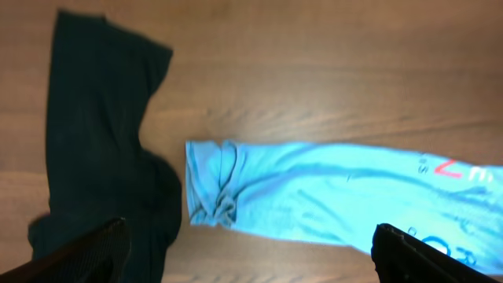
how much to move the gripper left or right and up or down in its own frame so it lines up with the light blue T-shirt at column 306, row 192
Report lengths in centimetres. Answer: 9.6 centimetres to the right / 20.4 centimetres down
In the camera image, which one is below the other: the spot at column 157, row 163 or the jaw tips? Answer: The jaw tips
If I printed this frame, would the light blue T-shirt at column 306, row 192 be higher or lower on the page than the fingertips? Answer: Higher
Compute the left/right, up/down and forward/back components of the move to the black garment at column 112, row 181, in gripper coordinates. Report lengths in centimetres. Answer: 23.1 centimetres to the left / 17.2 centimetres down / 27.7 centimetres forward
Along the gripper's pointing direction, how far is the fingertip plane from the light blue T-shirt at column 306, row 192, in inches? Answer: Around 11.6 inches
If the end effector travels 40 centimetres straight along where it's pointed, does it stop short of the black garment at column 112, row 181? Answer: Nope
